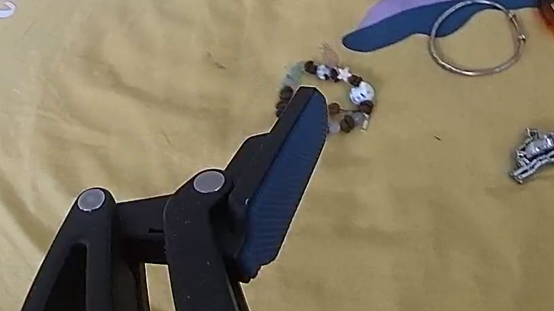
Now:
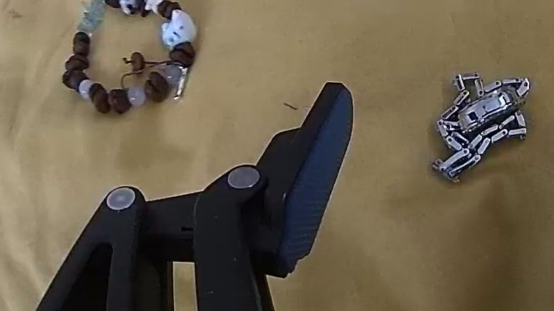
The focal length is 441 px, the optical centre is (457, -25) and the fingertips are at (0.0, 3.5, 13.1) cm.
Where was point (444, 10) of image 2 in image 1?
[521, 95]
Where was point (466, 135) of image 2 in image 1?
[528, 159]
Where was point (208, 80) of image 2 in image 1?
[382, 123]
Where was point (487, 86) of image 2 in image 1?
[542, 135]
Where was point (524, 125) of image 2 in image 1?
out of view
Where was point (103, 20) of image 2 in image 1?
[300, 80]
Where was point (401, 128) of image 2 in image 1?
[494, 152]
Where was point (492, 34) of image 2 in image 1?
[546, 110]
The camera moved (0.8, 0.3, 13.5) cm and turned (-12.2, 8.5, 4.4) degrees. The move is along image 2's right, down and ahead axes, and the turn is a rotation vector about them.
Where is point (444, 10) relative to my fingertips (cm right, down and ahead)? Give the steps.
Same point in image 1: (521, 95)
Lens distortion: too large to triangulate
Depth by eye ≈ 16.0 cm
Right of the camera = (x − centre x) × depth ÷ focal length = (444 − 457) × 16.0 ÷ 441 = -0.5 cm
Down from the camera = (y − centre y) × depth ÷ focal length = (10 − (-25)) × 16.0 ÷ 441 = 1.3 cm
From the fingertips = (right, down, depth) − fingertips = (-0.5, 1.3, 16.0) − (0.0, 3.5, 13.1) = (-0.5, -2.2, 2.9) cm
Would closing now pinch that exact spot? no
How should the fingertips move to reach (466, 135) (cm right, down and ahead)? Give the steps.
Same point in image 1: (528, 159)
Lens distortion: too large to triangulate
Depth by eye ≈ 12.9 cm
Right of the camera ≈ 0.3 cm
Down from the camera ≈ 4.9 cm
From the fingertips = (right, down, depth) − fingertips = (0.3, 4.9, 12.9) − (0.0, 3.5, 13.1) = (0.3, 1.4, -0.2) cm
Would closing now pinch that exact spot? maybe
